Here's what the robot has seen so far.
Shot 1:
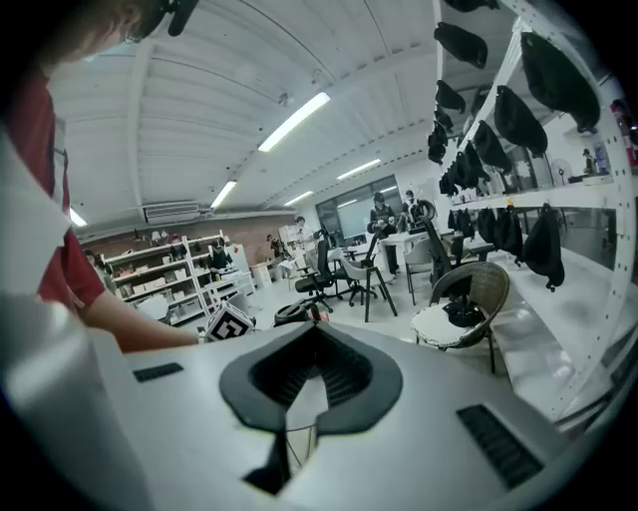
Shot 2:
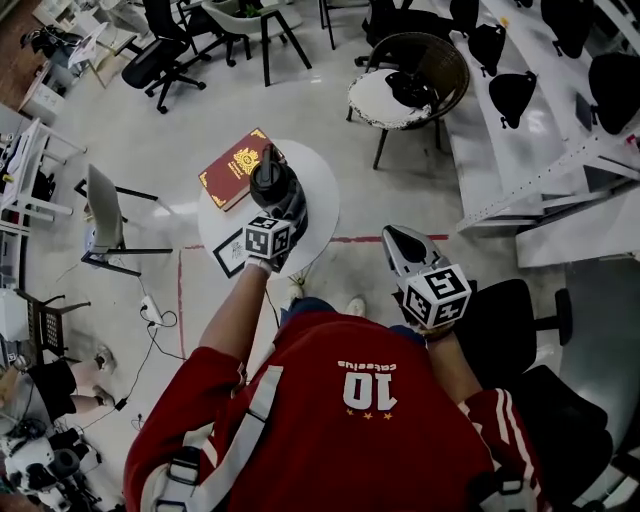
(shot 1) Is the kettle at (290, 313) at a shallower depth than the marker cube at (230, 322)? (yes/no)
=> No.
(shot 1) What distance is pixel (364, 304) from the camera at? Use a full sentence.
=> Along the camera's viewing axis, pixel (364, 304) is 200 cm out.
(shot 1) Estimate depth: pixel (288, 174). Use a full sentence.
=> The range from the camera to pixel (288, 174) is 368 cm.
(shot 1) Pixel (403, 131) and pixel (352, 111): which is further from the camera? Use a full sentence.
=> Measured from the camera, the farther of pixel (403, 131) and pixel (352, 111) is pixel (403, 131).
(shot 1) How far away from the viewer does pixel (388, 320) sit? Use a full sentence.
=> Measured from the camera, pixel (388, 320) is 149 cm away.
